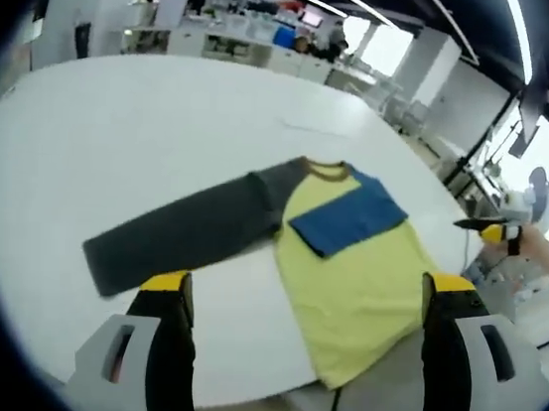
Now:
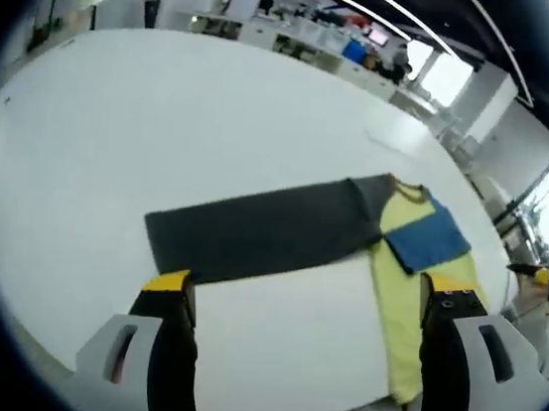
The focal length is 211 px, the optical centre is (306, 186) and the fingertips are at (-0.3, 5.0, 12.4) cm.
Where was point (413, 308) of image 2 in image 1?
[332, 292]
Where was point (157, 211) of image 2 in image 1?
[93, 237]
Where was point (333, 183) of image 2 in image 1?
[237, 179]
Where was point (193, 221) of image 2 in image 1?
[116, 241]
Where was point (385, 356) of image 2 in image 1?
[303, 342]
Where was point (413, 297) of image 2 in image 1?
[330, 279]
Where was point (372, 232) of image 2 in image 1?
[271, 221]
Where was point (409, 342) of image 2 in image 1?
[330, 325]
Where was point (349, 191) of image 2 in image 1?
[251, 184]
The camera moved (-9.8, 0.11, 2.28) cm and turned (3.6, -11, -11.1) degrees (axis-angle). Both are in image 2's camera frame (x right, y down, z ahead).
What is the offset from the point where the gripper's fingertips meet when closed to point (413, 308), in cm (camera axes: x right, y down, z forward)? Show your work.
Same point in image 1: (332, 292)
Lens distortion: too large to triangulate
Estimated depth ~ 23.9 cm
Right of the camera ~ 15.5 cm
Down from the camera ~ 17.7 cm
Offset = (right, down, depth) - fingertips = (15.5, 17.7, 23.9) - (-0.3, 5.0, 12.4) = (15.8, 12.7, 11.5) cm
Between the fingers? no
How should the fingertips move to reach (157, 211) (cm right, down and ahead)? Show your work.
Same point in image 1: (93, 237)
Lens distortion: too large to triangulate
Estimated depth ~ 19.1 cm
Right of the camera ~ -16.5 cm
Down from the camera ~ 2.8 cm
Offset = (right, down, depth) - fingertips = (-16.5, 2.8, 19.1) - (-0.3, 5.0, 12.4) = (-16.2, -2.2, 6.7) cm
Between the fingers? no
